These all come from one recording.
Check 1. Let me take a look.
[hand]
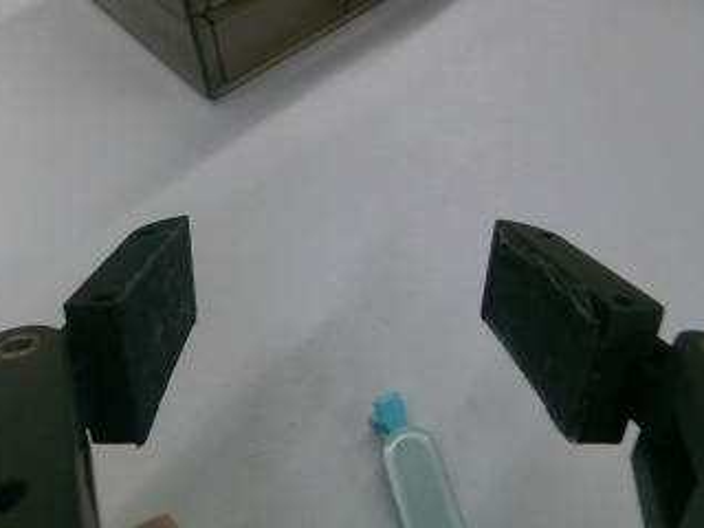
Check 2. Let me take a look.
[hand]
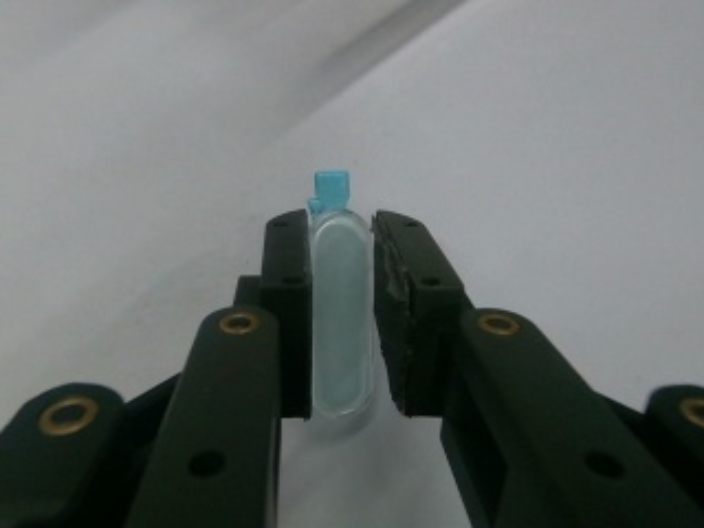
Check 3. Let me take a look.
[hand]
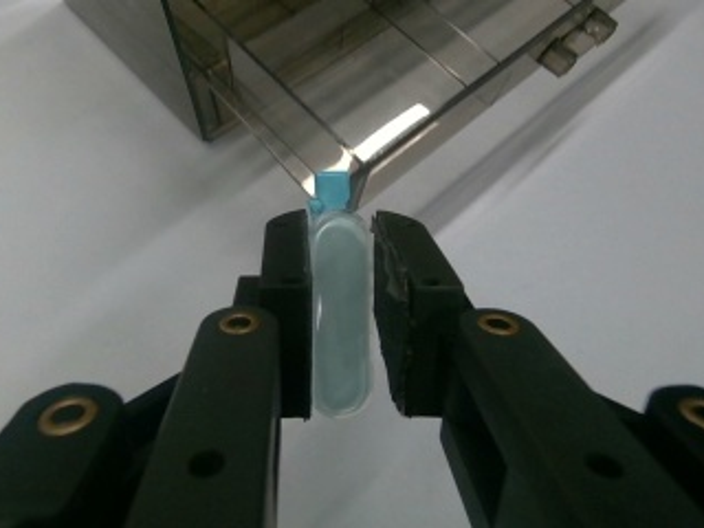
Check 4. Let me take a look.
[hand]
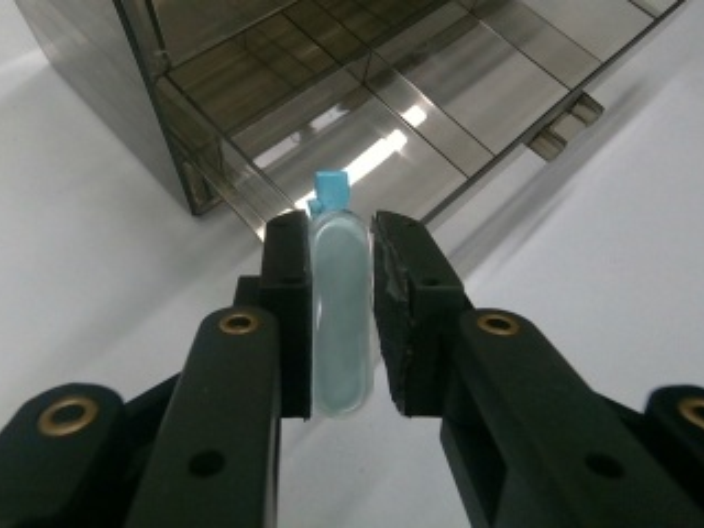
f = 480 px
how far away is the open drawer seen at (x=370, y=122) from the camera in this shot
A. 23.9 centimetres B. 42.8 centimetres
A.
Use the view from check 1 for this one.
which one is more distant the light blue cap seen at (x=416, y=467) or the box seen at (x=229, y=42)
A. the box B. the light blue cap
A.
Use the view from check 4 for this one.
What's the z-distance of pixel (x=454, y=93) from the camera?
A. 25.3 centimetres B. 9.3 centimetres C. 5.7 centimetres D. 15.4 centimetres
A.
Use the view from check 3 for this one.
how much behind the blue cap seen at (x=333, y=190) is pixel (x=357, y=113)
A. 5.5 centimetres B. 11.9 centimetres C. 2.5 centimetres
B.
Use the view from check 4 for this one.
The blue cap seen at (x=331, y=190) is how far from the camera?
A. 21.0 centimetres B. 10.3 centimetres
B.
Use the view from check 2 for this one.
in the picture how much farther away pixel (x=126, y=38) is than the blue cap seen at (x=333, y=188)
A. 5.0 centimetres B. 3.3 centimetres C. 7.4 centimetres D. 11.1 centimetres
A.
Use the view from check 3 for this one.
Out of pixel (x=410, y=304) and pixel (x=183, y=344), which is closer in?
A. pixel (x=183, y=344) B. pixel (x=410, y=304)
B.
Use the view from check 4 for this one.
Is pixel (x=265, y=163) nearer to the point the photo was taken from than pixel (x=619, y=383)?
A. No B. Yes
A.
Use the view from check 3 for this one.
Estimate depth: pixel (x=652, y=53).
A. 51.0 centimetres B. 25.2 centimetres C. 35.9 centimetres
B.
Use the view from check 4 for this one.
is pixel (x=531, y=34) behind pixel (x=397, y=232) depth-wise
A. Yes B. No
A.
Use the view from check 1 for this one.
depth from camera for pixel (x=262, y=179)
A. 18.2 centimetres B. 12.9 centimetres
A.
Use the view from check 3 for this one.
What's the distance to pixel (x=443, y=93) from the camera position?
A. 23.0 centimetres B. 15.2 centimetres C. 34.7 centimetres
A.
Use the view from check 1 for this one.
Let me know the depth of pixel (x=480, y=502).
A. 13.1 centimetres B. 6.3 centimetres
A.
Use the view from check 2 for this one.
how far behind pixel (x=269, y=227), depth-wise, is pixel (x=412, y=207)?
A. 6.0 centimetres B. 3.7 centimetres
B.
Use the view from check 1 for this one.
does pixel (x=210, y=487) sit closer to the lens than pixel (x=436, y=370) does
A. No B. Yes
B.
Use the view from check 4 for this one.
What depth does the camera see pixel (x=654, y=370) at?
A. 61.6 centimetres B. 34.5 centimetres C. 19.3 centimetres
C.
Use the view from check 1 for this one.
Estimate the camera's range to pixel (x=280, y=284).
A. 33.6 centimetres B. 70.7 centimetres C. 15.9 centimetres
C.
